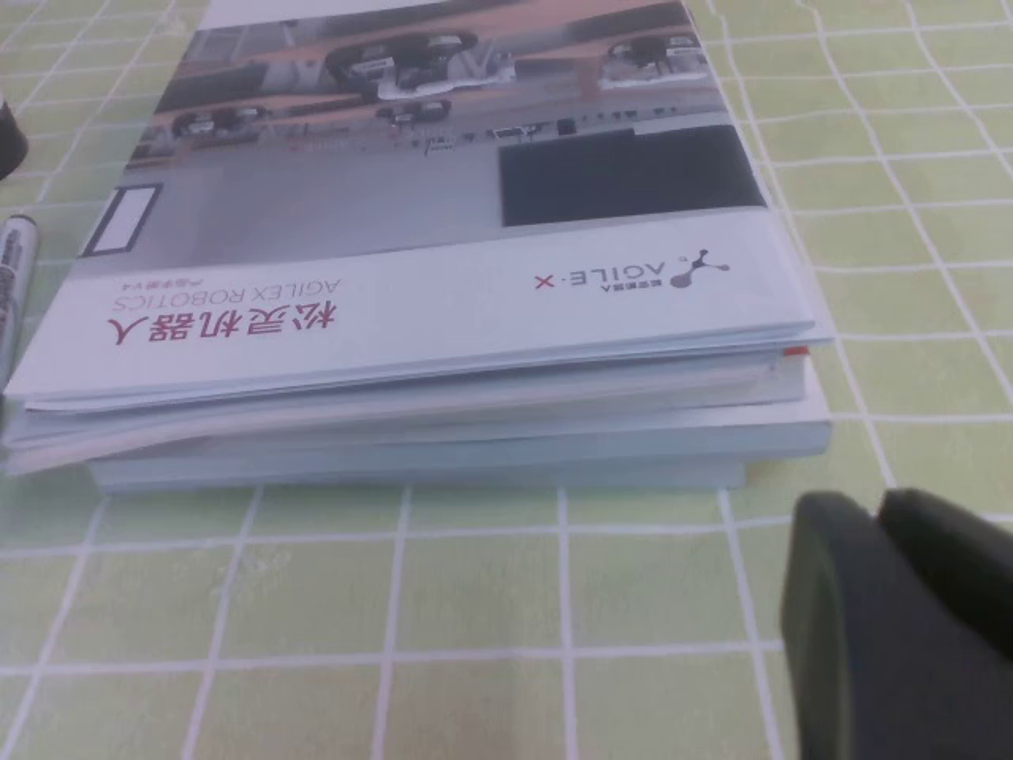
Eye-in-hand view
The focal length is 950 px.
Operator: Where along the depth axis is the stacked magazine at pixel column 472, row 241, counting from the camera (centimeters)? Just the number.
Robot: 28.5
